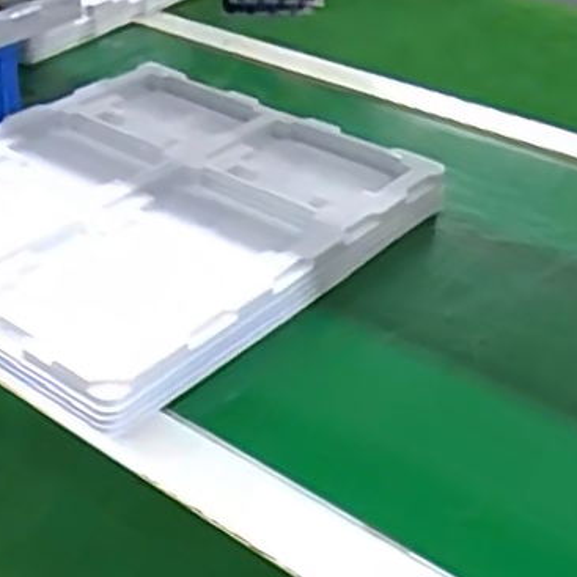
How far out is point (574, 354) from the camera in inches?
21.63

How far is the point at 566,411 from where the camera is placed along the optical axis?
52.0 cm

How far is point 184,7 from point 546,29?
0.351m

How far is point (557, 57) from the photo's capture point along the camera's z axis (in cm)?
92.9

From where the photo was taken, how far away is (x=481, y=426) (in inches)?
20.15

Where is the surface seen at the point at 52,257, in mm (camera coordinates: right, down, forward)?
(-136, -18, 540)

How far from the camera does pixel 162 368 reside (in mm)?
466

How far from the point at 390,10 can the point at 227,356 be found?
59.1cm

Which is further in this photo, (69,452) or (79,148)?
(79,148)

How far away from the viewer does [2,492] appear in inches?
16.61

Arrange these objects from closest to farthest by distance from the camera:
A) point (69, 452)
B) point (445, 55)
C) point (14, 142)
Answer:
point (69, 452), point (14, 142), point (445, 55)

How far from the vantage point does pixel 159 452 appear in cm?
45.0

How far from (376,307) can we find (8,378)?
0.221 m

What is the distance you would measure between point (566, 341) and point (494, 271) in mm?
74

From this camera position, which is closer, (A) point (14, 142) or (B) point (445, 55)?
(A) point (14, 142)

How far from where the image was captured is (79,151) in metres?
0.639

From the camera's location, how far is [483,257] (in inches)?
24.63

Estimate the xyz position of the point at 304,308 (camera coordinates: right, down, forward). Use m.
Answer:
(0.008, 0.012, 0.553)

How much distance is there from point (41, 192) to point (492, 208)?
12.00 inches

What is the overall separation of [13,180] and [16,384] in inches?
7.09

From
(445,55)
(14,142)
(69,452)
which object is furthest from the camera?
(445,55)

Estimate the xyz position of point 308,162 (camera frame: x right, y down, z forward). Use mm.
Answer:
(13, -85, 656)
